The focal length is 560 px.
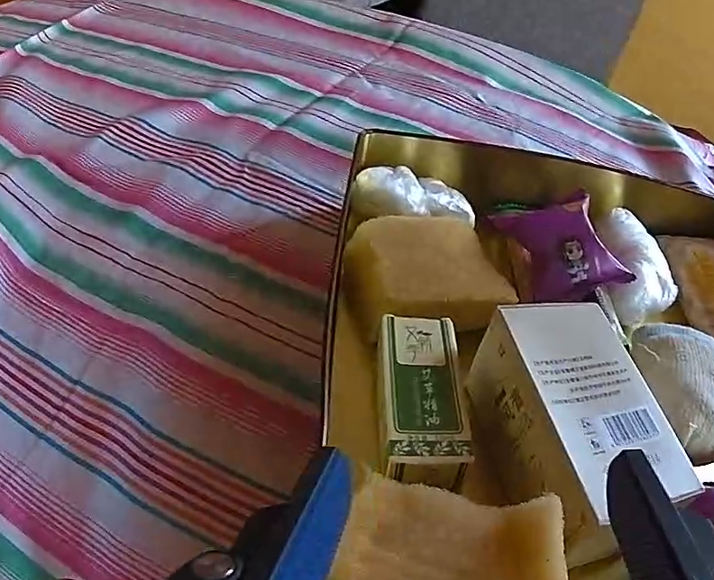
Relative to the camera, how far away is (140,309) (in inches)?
10.33

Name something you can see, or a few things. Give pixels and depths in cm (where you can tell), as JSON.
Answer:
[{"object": "green box", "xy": [423, 394], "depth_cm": 20.8}, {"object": "white box", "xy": [576, 403], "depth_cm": 18.4}, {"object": "yellow sponge", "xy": [454, 569], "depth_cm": 14.9}, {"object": "gold tin tray", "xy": [346, 367]}, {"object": "striped cloth", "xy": [76, 222], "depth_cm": 29.8}]

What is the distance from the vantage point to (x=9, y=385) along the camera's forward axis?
0.726 ft

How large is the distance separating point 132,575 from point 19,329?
137 mm

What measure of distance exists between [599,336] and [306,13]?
0.452 m

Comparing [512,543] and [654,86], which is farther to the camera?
[654,86]

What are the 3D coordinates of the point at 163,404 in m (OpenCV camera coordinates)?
(-0.086, 0.048, 0.229)

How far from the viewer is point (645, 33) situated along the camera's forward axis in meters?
0.807

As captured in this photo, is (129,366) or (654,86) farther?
(654,86)

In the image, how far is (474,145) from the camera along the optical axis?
0.993 ft

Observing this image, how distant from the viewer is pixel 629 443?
0.173m

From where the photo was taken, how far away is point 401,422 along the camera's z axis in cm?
19.7

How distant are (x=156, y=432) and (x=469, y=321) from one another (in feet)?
0.480

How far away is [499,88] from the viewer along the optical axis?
0.464 m

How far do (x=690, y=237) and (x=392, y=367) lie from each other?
0.240 meters

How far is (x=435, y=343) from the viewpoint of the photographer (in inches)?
8.90

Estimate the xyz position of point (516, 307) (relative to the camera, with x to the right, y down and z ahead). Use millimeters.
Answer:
(63, 7, 214)

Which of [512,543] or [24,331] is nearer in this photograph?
[512,543]
